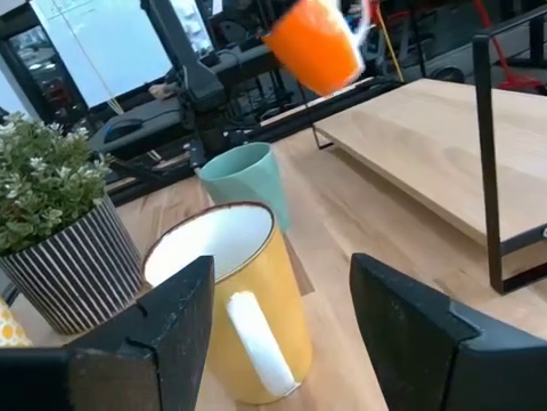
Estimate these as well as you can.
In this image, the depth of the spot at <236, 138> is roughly 75 centimeters.
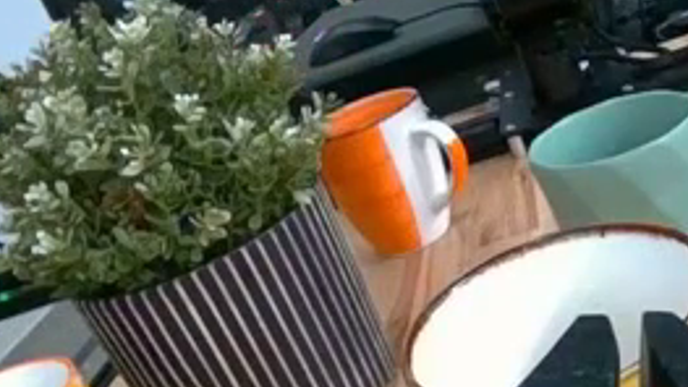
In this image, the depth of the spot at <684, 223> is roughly 38 centimeters.
